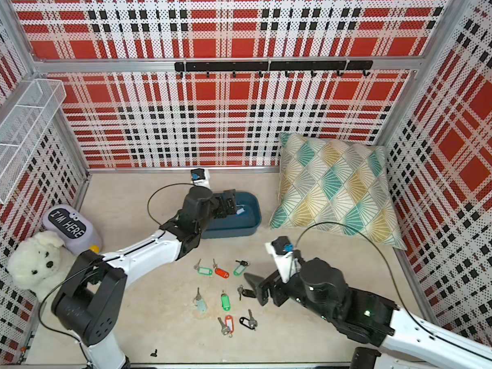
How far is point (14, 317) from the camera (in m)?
0.840
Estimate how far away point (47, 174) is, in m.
1.025
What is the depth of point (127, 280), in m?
0.485
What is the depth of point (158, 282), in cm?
92.8
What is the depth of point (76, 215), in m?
0.960
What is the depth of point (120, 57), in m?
0.914
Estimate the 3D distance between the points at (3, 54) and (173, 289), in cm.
81.6
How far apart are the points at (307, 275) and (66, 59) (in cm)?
92.1
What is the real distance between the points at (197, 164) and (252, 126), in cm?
28.9
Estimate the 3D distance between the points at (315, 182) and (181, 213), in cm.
50.2
